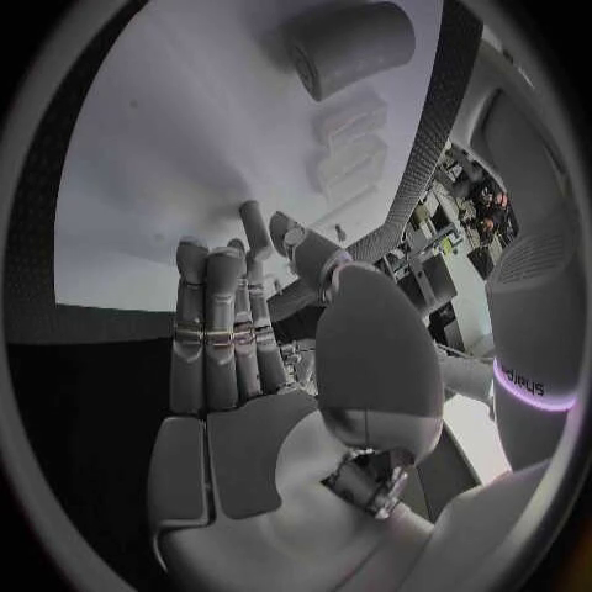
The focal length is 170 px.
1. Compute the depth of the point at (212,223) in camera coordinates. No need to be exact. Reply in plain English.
Seen from the camera, the point at (212,223) lies at a depth of 12cm.
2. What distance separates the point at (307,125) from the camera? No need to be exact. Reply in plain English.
Measured from the camera, the point at (307,125) is 9cm away.
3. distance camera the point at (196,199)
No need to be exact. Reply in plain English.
The estimated depth of the point at (196,199) from the camera is 10cm.
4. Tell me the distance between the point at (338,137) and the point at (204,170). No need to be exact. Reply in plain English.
Straight-line distance, the point at (338,137) to the point at (204,170): 10cm.
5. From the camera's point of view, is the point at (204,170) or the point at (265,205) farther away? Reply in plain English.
From the camera's viewpoint, the farther of the point at (265,205) and the point at (204,170) is the point at (265,205).
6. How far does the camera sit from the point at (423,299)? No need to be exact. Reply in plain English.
Judging by eye, the point at (423,299) is 110cm from the camera.
